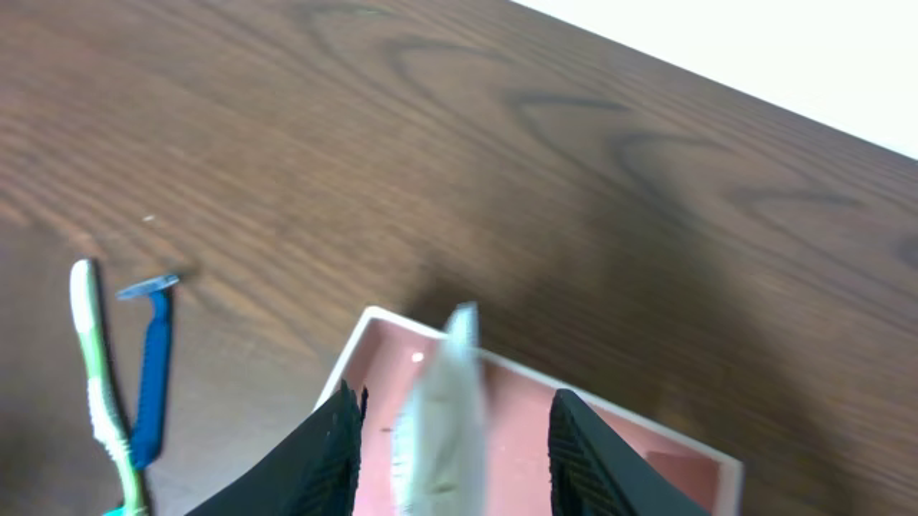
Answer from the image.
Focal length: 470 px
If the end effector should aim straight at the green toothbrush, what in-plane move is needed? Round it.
left by 20cm, down by 14cm
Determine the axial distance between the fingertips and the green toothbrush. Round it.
13cm
